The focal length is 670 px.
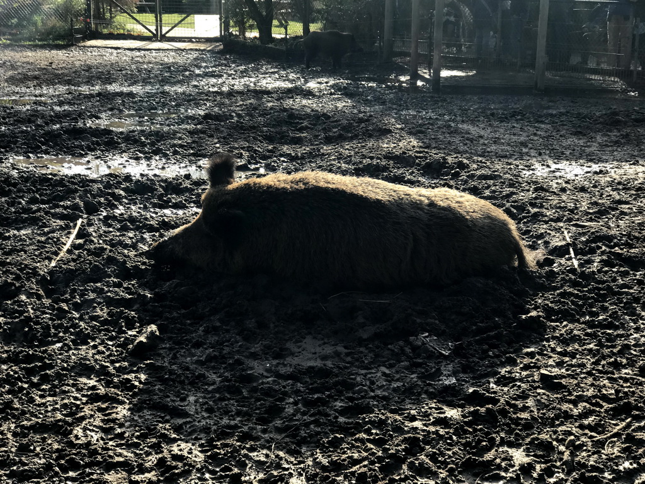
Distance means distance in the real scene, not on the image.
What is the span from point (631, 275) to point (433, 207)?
151 centimetres

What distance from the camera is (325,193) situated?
15.4 ft

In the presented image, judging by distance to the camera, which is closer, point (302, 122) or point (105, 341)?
point (105, 341)

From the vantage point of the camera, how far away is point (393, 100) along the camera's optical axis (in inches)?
475

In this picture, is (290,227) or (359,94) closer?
(290,227)

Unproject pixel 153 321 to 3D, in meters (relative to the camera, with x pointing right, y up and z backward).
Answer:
(-1.07, -0.50, -4.22)

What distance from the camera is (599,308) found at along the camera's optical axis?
14.4 feet

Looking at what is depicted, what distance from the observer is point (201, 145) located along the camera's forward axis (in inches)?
337

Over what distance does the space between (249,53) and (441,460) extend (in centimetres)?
1934

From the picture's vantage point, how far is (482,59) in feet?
52.0

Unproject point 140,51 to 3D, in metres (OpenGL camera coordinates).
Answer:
(-5.97, 6.22, -21.95)

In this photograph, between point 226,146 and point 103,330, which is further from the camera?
point 226,146

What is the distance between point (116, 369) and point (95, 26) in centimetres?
2638

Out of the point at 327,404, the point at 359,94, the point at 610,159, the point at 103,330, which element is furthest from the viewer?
the point at 359,94

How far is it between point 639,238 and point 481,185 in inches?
68.4

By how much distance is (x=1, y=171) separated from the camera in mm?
7016

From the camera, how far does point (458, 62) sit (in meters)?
16.0

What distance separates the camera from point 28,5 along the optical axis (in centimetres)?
2708

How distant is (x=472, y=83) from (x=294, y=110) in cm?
525

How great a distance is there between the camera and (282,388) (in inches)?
139

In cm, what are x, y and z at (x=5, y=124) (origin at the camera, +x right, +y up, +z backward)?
(-438, 162, -927)

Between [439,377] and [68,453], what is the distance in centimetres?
189

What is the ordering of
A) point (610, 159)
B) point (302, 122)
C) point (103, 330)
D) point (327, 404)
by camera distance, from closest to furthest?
point (327, 404), point (103, 330), point (610, 159), point (302, 122)
